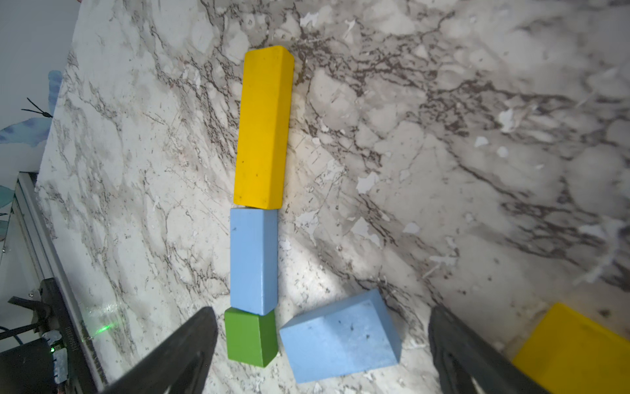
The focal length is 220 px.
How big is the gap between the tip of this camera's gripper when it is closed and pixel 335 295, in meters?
0.035

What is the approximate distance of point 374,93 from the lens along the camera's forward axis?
0.391 ft

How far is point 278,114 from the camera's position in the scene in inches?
5.16

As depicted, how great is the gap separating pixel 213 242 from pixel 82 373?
0.265 meters

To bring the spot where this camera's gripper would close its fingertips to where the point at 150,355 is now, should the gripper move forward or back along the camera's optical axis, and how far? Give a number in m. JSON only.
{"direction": "back", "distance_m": 0.025}

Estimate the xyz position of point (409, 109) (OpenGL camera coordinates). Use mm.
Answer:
(47, 40, -111)

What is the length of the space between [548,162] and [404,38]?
0.271 ft

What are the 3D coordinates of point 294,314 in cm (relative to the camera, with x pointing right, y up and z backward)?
(-1.4, -7.1, -14.1)

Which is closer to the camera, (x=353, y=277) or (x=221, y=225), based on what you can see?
(x=353, y=277)

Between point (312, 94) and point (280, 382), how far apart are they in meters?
0.175

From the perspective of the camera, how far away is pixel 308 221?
13.6cm

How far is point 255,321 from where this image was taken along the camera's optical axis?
0.446ft

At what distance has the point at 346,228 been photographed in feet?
0.412

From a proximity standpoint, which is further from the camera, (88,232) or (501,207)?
(88,232)

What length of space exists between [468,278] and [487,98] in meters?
0.076

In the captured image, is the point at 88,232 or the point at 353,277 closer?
the point at 353,277

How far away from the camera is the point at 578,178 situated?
0.085 metres

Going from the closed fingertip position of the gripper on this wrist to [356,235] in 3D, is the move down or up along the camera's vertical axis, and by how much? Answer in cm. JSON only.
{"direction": "up", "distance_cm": 3.0}

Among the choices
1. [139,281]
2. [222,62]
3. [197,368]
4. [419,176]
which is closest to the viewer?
[197,368]

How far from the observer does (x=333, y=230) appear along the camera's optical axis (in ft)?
0.424

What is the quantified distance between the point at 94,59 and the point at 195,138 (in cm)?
21.2

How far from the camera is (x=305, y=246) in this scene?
0.451ft

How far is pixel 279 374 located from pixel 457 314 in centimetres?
11.7

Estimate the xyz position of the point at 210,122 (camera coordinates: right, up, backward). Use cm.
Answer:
(-8.4, 5.4, -17.6)

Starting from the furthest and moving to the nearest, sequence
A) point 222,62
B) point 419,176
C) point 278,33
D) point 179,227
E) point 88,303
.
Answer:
point 88,303 > point 179,227 > point 222,62 > point 278,33 > point 419,176

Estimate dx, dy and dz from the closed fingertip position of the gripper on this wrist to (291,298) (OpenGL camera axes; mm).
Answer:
(-16, -11, -47)

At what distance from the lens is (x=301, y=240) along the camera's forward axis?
0.456ft
